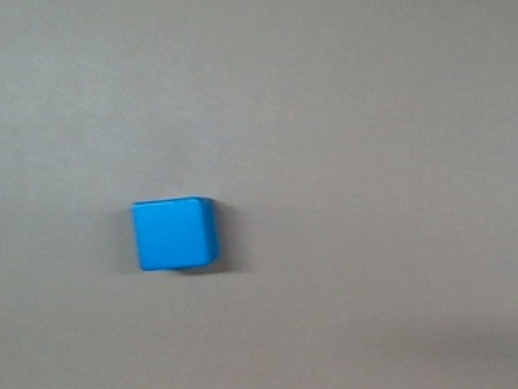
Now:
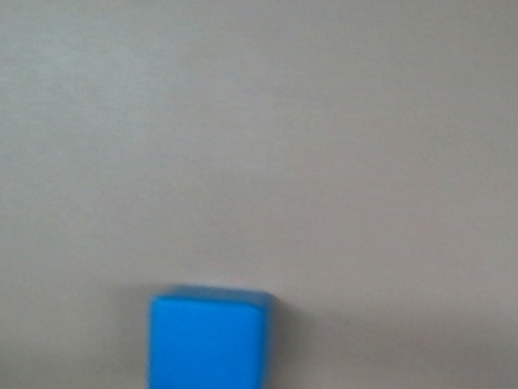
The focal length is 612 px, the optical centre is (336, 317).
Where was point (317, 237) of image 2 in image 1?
[237, 156]
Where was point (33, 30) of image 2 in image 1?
[29, 56]
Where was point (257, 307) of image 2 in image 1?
[201, 200]
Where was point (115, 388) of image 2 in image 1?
[125, 284]
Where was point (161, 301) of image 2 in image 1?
[139, 206]
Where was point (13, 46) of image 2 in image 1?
[18, 69]
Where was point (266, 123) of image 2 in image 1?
[190, 87]
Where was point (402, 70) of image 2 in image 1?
[270, 35]
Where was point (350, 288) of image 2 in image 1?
[266, 187]
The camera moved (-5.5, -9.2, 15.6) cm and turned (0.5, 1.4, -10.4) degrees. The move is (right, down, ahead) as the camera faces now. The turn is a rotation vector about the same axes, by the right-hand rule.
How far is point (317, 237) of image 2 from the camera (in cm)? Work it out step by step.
In image 1: (237, 156)
Lens distortion: small
With the camera's turn undone = (237, 156) rotated by (-0.5, -1.4, 10.4) degrees = (252, 145)
Disparity in y = 145 - 237 = -92 px
Pixels from centre = 145 - 317 = -172 px
Depth = (focal length * move down - pixels from centre * move ahead) / disparity = (612 * (-9.2) - (-172) * 15.6) / (-92) = (-5630.4 - (-2683.2)) / (-92) = -2947.2 / (-92) = 32.0 cm
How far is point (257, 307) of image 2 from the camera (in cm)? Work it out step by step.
In image 1: (201, 200)
Lens distortion: small
With the camera's turn undone = (201, 200) rotated by (-0.5, -1.4, 10.4) degrees = (209, 181)
Disparity in y = 181 - 307 = -126 px
Pixels from centre = 181 - 317 = -136 px
Depth = (focal length * move down - pixels from centre * move ahead) / disparity = (612 * (-9.2) - (-136) * 15.6) / (-126) = (-5630.4 - (-2121.6)) / (-126) = -3508.8 / (-126) = 27.8 cm
